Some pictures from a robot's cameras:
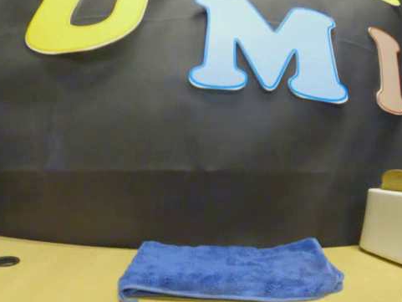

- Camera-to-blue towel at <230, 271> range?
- Around 37.2 cm
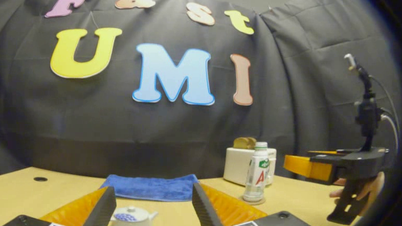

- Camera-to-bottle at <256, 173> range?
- Around 47.0 cm
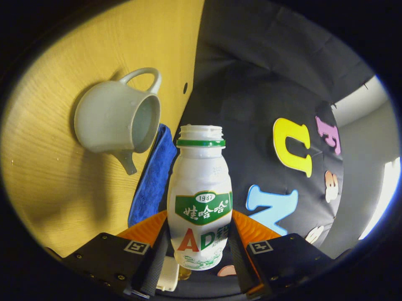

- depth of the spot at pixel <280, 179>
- Around 51.3 cm
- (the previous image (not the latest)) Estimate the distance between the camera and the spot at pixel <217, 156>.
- Around 77.6 cm
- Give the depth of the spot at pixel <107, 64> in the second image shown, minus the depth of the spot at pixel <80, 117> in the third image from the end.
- 11.6 cm
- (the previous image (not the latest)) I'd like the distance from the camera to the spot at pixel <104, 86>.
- Around 61.9 cm
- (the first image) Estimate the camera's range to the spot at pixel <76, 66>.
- Around 53.2 cm
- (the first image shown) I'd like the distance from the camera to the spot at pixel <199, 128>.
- Around 54.7 cm
